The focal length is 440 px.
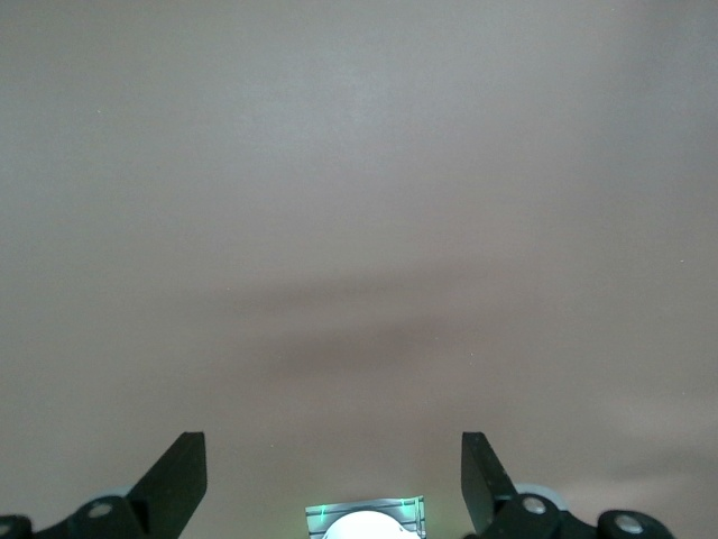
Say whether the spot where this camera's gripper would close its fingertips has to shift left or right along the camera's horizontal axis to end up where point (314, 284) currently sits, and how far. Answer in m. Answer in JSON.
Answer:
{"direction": "left", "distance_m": 0.059}

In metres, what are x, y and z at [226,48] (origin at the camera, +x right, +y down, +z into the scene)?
(-0.176, -0.290, 0.555)

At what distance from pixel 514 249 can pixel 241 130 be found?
0.417 m

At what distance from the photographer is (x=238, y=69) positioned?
562mm

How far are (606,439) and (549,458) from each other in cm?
9.9

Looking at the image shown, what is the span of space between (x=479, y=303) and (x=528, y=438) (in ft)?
0.820

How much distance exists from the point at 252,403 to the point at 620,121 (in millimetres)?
673

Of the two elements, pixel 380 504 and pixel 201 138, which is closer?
pixel 201 138

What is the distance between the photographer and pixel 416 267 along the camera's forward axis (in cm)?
63.2

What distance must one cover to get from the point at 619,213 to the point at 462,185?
9.34 inches

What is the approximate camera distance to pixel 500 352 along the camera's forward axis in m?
0.668

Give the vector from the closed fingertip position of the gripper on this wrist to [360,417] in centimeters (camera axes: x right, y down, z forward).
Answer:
(0.7, 16.2, 51.8)

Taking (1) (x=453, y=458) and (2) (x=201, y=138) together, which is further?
(1) (x=453, y=458)

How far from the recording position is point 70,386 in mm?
650

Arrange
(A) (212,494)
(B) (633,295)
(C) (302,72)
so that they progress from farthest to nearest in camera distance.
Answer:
(A) (212,494) → (B) (633,295) → (C) (302,72)

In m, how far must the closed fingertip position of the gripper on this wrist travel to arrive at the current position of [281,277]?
0.478

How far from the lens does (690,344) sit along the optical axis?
679mm

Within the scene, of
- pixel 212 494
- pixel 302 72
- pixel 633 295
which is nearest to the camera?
pixel 302 72

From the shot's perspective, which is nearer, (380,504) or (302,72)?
(302,72)

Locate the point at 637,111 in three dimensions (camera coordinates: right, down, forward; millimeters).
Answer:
(381, -225, 596)

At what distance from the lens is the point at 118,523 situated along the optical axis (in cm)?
9.9

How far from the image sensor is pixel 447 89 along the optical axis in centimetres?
57.8

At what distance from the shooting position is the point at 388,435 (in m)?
0.692

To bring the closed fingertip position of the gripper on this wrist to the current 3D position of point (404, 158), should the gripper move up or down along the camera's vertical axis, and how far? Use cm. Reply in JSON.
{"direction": "up", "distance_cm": 22.1}

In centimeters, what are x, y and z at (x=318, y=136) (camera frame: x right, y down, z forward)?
(-6.0, -18.6, 58.5)

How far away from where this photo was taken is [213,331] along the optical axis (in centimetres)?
64.1

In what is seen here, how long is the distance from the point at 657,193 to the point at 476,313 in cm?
31.2
